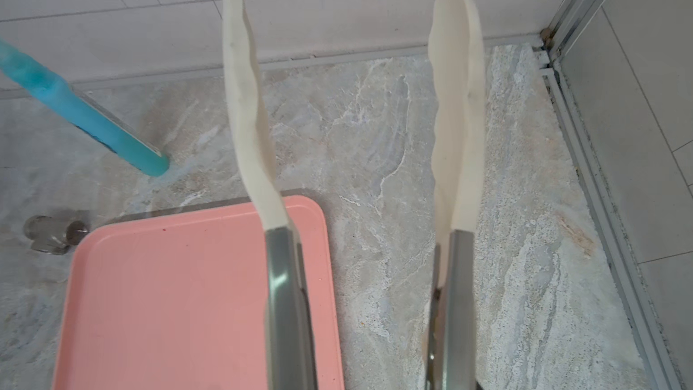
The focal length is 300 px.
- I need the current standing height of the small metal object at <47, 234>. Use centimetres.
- 2.4 cm
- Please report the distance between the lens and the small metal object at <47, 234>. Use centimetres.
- 31.7 cm
